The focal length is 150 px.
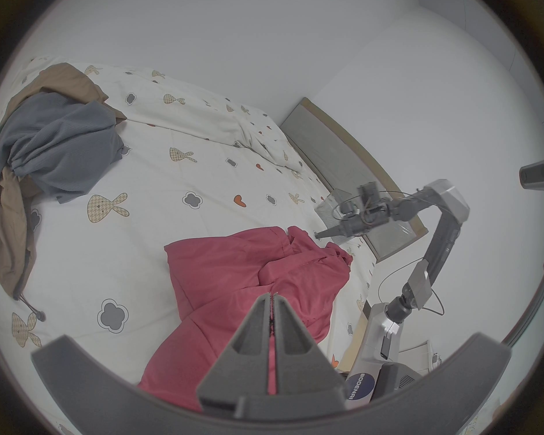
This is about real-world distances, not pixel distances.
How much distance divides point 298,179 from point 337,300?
0.631 meters

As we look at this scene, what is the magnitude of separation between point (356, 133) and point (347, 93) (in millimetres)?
432

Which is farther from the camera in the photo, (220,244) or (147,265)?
(220,244)

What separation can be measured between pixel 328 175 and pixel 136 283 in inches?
49.04

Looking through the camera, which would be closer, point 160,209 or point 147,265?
point 147,265

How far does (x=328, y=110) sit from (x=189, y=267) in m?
1.585

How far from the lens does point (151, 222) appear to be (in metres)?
0.228

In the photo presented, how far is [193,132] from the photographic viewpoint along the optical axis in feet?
1.524

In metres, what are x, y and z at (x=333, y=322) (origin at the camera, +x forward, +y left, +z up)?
(0.349, -0.172, -0.295)

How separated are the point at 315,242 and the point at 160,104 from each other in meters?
0.747

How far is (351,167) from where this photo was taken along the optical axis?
1.010m

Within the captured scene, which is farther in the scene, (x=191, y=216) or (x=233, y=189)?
(x=233, y=189)

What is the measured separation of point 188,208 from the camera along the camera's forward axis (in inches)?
11.73

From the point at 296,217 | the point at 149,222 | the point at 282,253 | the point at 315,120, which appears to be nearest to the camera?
the point at 149,222

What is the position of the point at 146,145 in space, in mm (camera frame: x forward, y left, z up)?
(308, 340, 198)

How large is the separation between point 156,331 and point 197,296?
0.266 ft

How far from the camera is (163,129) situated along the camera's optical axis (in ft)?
1.265

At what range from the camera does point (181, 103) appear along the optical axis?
404 millimetres

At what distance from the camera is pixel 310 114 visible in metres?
1.148

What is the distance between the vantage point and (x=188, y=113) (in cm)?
43.2

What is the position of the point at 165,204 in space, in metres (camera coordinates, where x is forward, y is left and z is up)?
(0.266, 0.216, 0.026)

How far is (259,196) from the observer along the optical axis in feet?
1.602

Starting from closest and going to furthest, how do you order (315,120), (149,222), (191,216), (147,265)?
(147,265) < (149,222) < (191,216) < (315,120)
